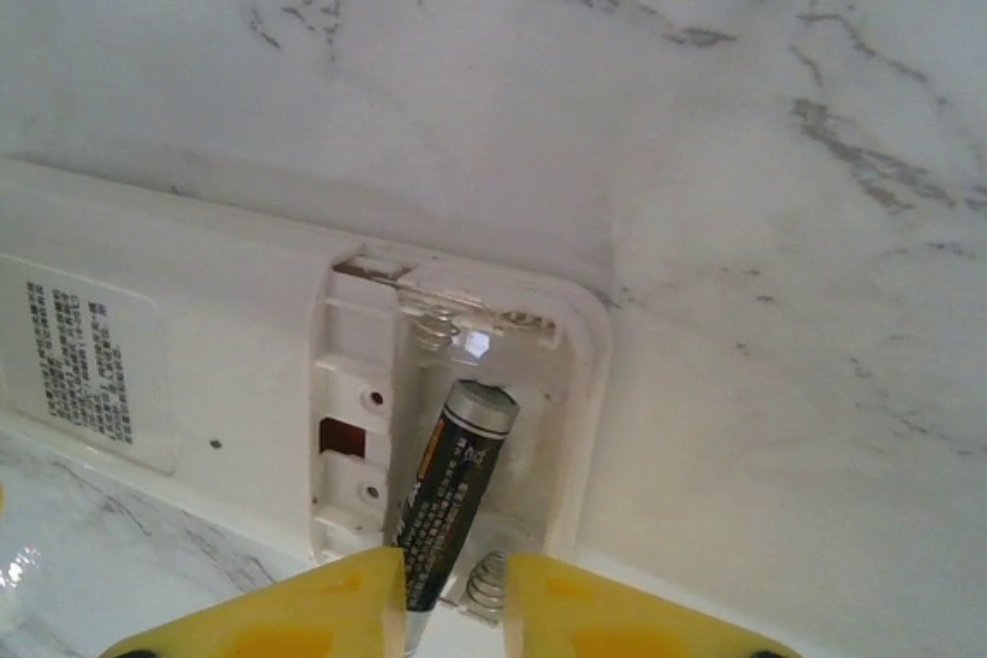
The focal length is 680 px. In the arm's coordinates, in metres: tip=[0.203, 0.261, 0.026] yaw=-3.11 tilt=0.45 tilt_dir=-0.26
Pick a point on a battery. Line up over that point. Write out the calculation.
Battery: pixel (448, 481)
Spot straight below the gripper: (457, 581)
Gap right in the image ≈ 0.000 m
Gap up in the image ≈ 0.016 m
Image right, in the arm's axes = (cos(yaw), sin(yaw)) = (cos(-3.11), sin(-3.11)) = (-1.000, -0.032)
Image up, in the arm's axes = (-sin(yaw), cos(yaw)) = (0.032, -1.000)
Move = gap right × image right + gap up × image up = 0.000 × (-1.000, -0.032) + 0.016 × (0.032, -1.000) = (0.001, -0.016) m
New position = tip + move = (0.203, 0.261) + (0.001, -0.016) = (0.204, 0.245) m
Distance to move = √(0.001² + (-0.016)²) = 0.016 m
Lined up already (within 0.02 m)? 0.016 < 0.02, so yes
